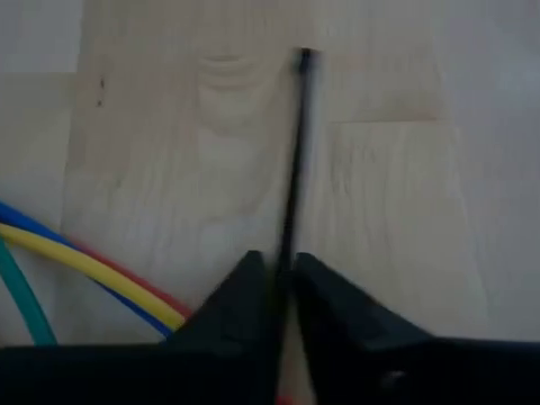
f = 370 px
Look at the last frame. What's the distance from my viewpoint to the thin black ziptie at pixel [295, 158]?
4.7 inches

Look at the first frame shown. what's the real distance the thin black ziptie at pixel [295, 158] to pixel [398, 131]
1.5 inches

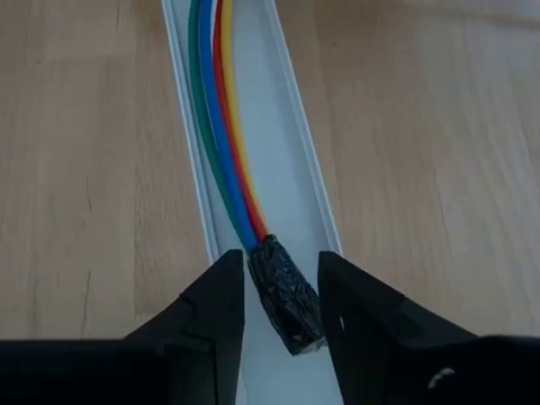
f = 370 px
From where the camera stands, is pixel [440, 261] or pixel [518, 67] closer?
pixel [440, 261]

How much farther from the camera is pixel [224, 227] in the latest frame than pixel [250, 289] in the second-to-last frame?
3.0 inches

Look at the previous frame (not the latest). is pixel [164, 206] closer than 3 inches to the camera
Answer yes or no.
no

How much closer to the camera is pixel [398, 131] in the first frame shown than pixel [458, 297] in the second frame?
1.2 inches

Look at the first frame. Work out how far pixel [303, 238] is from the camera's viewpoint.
4.5 inches

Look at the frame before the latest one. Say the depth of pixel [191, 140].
4.6 inches

